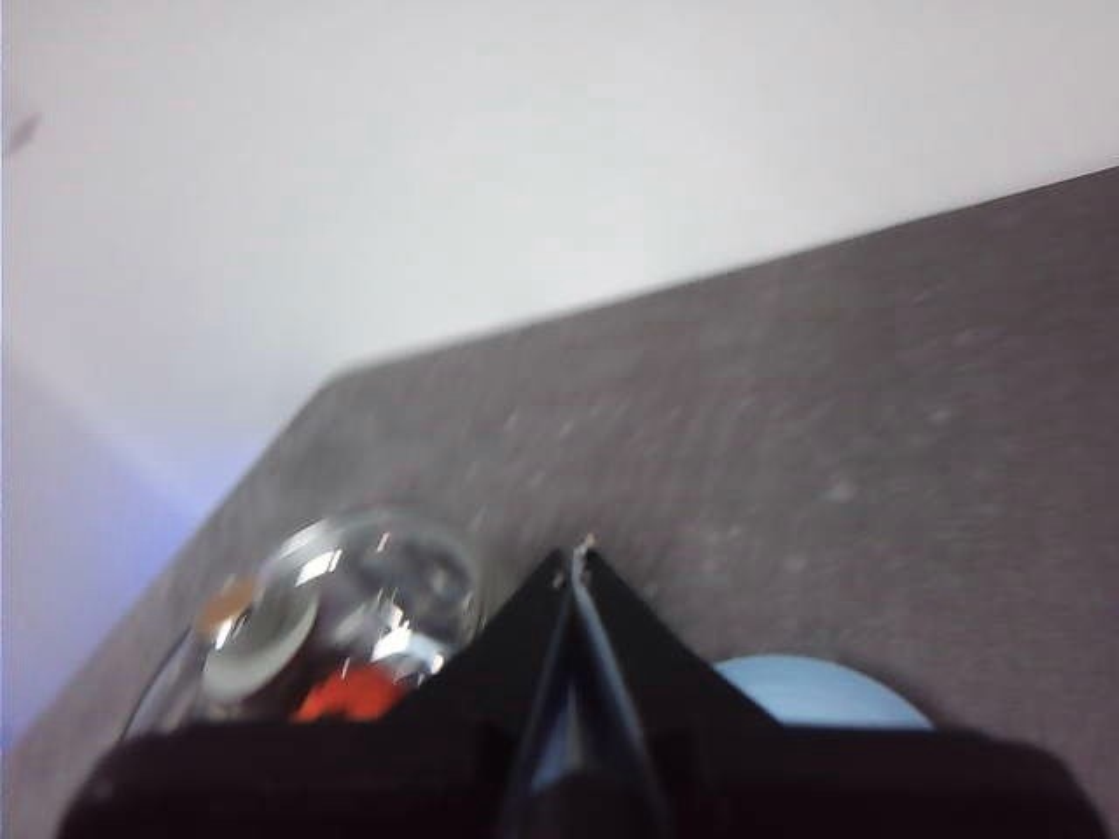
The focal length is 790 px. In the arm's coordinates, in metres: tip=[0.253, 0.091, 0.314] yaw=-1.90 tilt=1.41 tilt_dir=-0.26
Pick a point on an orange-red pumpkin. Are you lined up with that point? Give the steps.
Orange-red pumpkin: pixel (345, 701)
Going straight down, the gripper lands: below the image
Offset right in the image ~ -0.224 m
Offset up in the image ~ 0.192 m
Image right, in the arm's axes = (cos(yaw), sin(yaw)) = (cos(-1.90), sin(-1.90)) = (-0.323, -0.946)
Image up, in the arm's axes = (-sin(yaw), cos(yaw)) = (0.946, -0.323)
Move = offset right * image right + offset up * image up = -0.224 * (-0.323, -0.946) + 0.192 * (0.946, -0.323) = (0.254, 0.150) m
Goal = tip + move = (0.253, 0.091) + (0.254, 0.150) = (0.507, 0.241) m
Length of the move = sqrt(0.254**2 + 0.150**2) = 0.295 m
Lined up (within 0.02 m)? 0.295 >= 0.02, so no
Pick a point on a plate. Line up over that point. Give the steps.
Plate: pixel (820, 694)
Going straight down, the gripper lands: below the image
Offset right in the image ~ 0.020 m
Offset up in the image ~ 0.175 m
Image right, in the arm's axes = (cos(yaw), sin(yaw)) = (cos(-1.90), sin(-1.90)) = (-0.323, -0.946)
Image up, in the arm's axes = (-sin(yaw), cos(yaw)) = (0.946, -0.323)
Move = offset right * image right + offset up * image up = 0.020 * (-0.323, -0.946) + 0.175 * (0.946, -0.323) = (0.159, -0.075) m
Goal = tip + move = (0.253, 0.091) + (0.159, -0.075) = (0.412, 0.016) m
Length of the move = sqrt(0.159**2 + (-0.075)**2) = 0.176 m
Lined up already (within 0.02 m)? 0.176 >= 0.02, so no
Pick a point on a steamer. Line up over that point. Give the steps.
Steamer: pixel (334, 619)
Going straight down, the gripper lands: below the image
Offset right in the image ~ -0.261 m
Offset up in the image ~ 0.275 m
Image right, in the arm's axes = (cos(yaw), sin(yaw)) = (cos(-1.90), sin(-1.90)) = (-0.323, -0.946)
Image up, in the arm's axes = (-sin(yaw), cos(yaw)) = (0.946, -0.323)
Move = offset right * image right + offset up * image up = -0.261 * (-0.323, -0.946) + 0.275 * (0.946, -0.323) = (0.344, 0.158) m
Goal = tip + move = (0.253, 0.091) + (0.344, 0.158) = (0.597, 0.249) m
Length of the move = sqrt(0.344**2 + 0.158**2) = 0.379 m
Lined up already (within 0.02 m)? 0.379 >= 0.02, so no
